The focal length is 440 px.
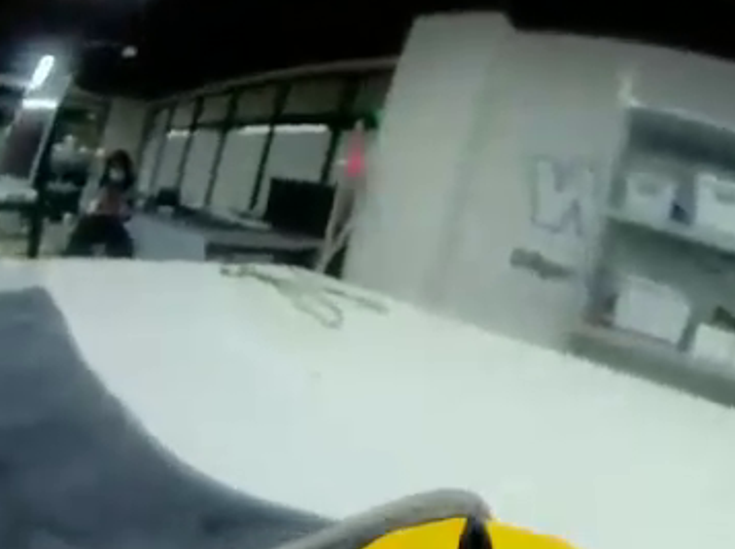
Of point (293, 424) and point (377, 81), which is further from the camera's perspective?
point (377, 81)

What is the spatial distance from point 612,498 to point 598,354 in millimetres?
2147

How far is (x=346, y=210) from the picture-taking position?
2981 mm

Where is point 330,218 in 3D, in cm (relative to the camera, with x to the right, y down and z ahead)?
(-26.4, -38.6, 303.2)

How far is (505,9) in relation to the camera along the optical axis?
2.472m

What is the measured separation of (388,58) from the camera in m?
3.547

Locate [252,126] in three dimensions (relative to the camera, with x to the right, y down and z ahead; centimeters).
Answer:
(-136.6, -168.7, 469.3)

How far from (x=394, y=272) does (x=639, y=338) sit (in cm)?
156.3

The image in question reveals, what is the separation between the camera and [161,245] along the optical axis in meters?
2.568

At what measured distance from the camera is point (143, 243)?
270.4cm

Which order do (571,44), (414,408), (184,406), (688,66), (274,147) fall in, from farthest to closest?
(274,147), (571,44), (688,66), (414,408), (184,406)

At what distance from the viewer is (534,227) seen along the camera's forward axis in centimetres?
251.3

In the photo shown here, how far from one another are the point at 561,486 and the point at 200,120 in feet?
19.465

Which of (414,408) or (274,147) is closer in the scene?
(414,408)

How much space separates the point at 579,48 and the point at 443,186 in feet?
4.363

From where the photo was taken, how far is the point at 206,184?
507.3 cm

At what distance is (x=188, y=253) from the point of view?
241.4cm

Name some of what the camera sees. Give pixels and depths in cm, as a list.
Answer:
- white table (641, 490): 29.6 cm
